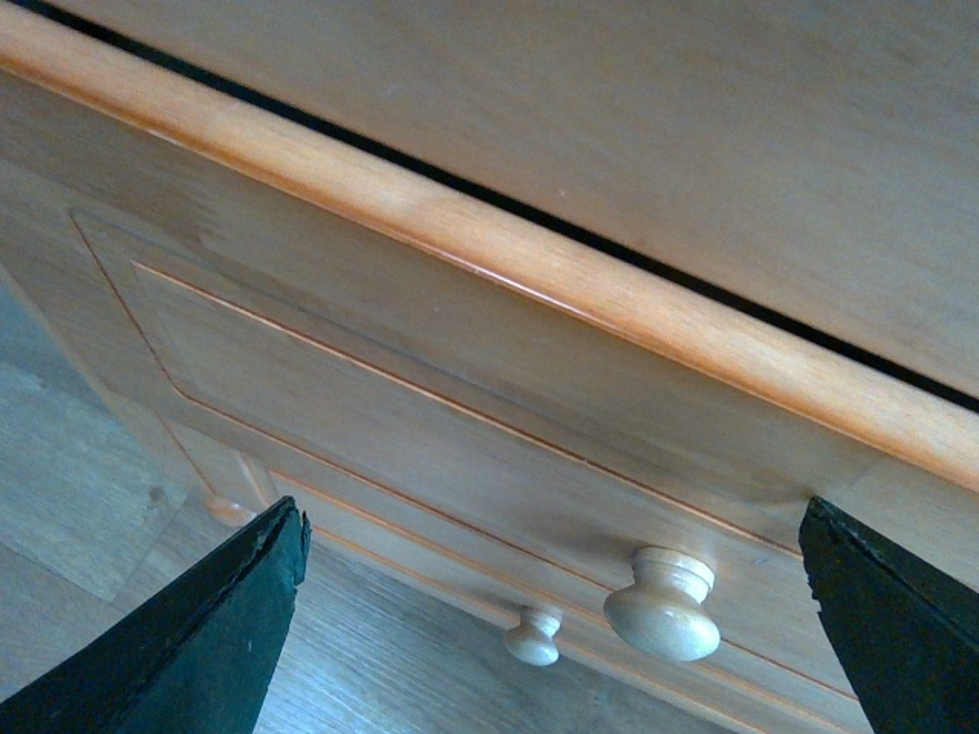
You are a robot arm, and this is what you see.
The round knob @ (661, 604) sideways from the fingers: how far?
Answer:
Approximately 1.0 in to the right.
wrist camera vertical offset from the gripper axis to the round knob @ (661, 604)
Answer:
1.2 in down in the wrist view.
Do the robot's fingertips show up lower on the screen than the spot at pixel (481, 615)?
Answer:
No.
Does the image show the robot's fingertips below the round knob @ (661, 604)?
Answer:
No.
